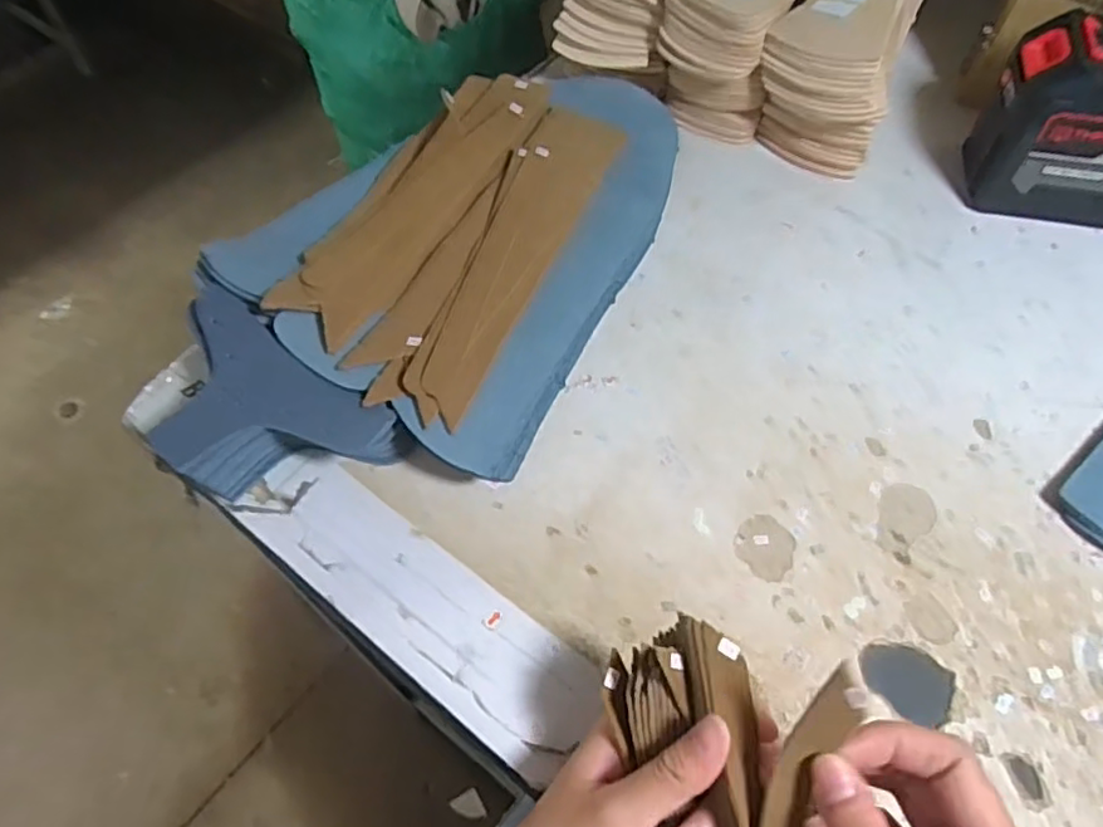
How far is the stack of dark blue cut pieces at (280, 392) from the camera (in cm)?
40.4
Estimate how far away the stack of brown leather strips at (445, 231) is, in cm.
45.0
